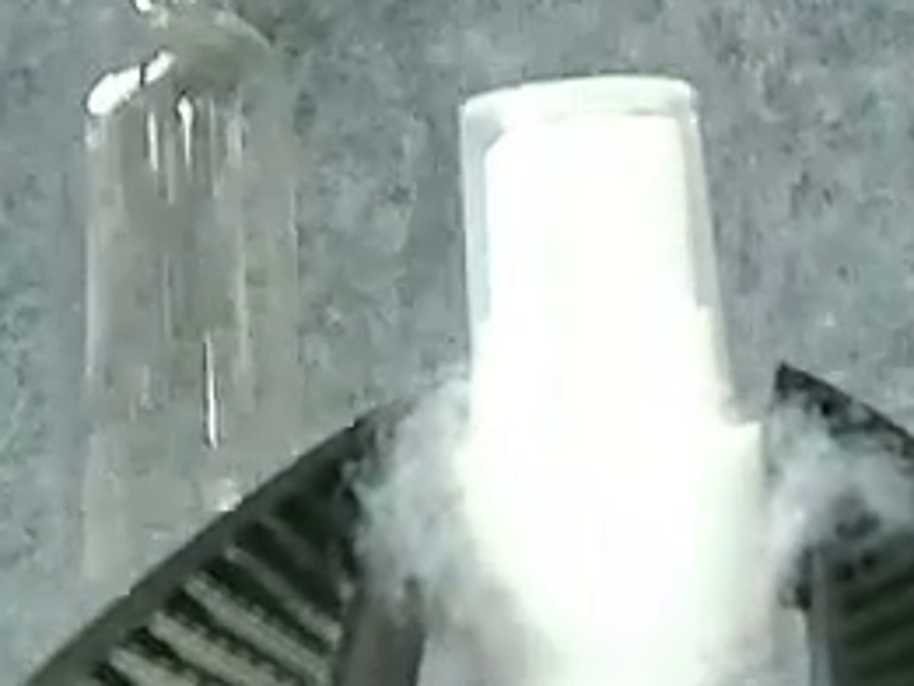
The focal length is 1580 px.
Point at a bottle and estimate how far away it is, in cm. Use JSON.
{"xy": [194, 138], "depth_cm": 28.8}
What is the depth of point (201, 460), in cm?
29.2
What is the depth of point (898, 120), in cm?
26.6
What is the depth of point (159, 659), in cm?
9.6
